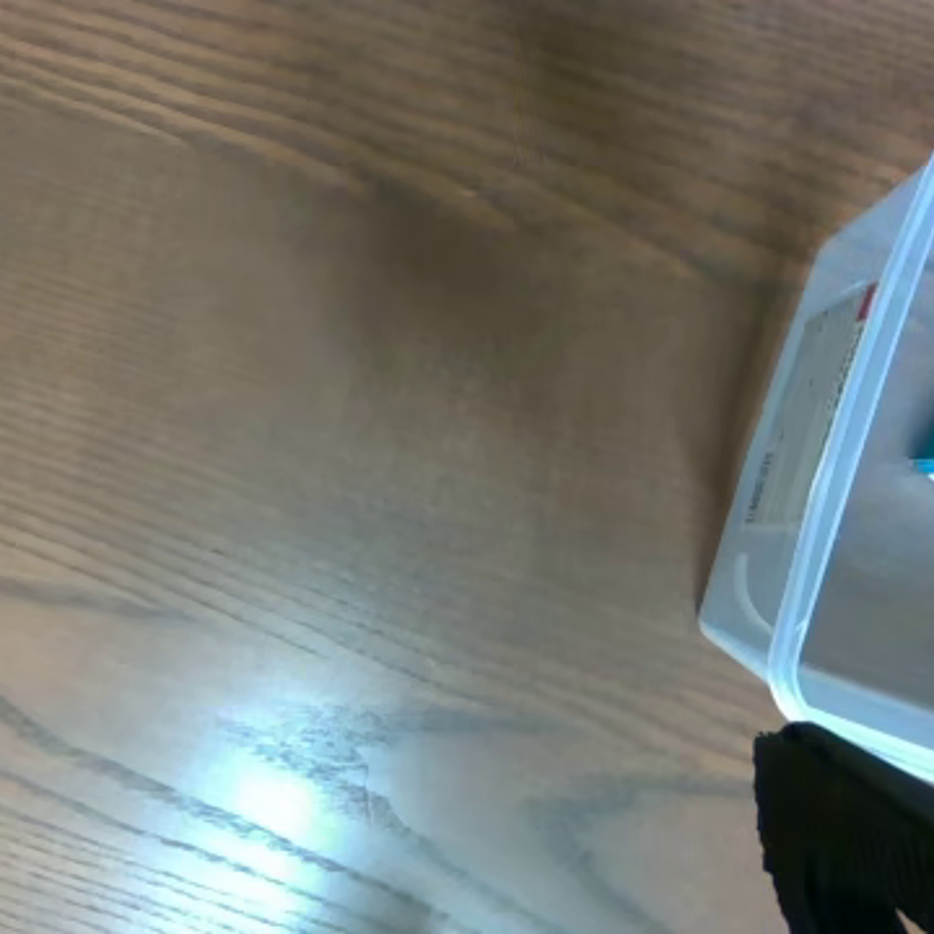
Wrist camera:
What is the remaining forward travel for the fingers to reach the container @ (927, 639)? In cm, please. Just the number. 19
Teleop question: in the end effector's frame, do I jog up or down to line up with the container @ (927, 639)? down
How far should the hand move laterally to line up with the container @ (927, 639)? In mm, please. 217 to the right
